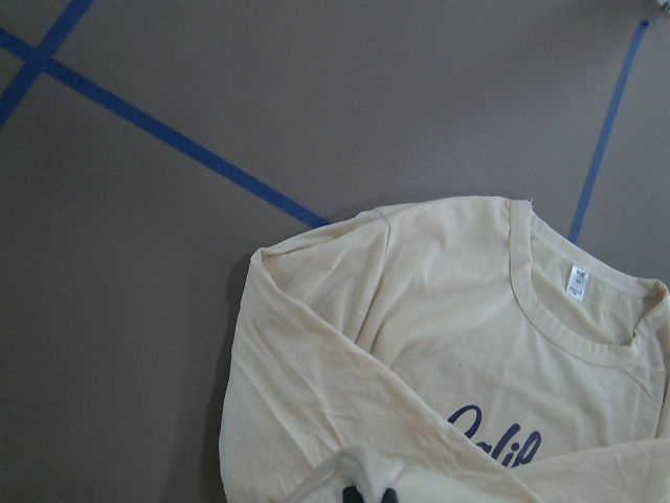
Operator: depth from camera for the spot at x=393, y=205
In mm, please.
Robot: ~357 mm
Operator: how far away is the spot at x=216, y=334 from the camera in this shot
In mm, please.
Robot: ~305 mm
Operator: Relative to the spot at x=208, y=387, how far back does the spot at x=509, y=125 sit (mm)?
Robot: ~104 mm
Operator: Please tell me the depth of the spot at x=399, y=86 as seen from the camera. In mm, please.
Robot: ~371 mm
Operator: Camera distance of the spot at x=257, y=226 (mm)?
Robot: ~322 mm
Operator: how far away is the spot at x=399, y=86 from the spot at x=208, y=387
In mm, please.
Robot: ~255 mm
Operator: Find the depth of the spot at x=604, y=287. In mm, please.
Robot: ~418 mm
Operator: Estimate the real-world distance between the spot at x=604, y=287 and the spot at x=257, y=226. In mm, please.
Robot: ~303 mm
